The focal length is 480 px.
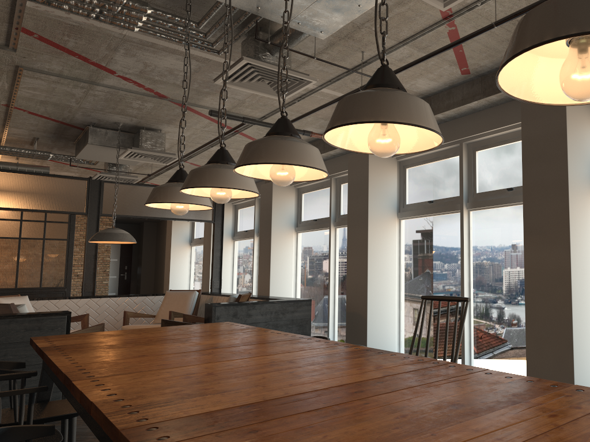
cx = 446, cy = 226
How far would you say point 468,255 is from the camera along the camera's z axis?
537 cm

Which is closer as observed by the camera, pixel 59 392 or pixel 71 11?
pixel 71 11

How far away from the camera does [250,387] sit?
1.56 metres

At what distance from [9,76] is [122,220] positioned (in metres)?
10.2

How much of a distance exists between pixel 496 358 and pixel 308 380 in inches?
142

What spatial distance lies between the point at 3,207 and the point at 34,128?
164 cm

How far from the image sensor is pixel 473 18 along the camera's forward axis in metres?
3.69

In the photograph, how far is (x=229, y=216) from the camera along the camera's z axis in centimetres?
1017

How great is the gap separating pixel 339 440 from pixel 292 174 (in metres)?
1.14

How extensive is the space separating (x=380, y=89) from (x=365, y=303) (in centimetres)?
475

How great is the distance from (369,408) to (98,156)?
7.56 metres

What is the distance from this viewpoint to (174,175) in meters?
2.83

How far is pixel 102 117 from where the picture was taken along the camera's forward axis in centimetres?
597

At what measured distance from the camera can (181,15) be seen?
3.61 meters

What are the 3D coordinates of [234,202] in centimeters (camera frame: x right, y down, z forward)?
(-449, -49, 1014)

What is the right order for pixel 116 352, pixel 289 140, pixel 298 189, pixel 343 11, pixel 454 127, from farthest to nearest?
pixel 298 189 → pixel 454 127 → pixel 343 11 → pixel 116 352 → pixel 289 140

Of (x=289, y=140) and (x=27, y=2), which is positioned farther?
(x=27, y=2)

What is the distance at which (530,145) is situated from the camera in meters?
4.21

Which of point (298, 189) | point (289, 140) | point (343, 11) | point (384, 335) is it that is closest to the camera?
point (289, 140)

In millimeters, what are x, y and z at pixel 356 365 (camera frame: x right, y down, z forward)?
(-359, 559, 1921)

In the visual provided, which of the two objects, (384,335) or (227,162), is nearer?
(227,162)

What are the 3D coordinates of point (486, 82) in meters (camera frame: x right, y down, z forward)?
(0.39, -1.43, 4.77)

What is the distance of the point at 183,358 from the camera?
6.93 feet
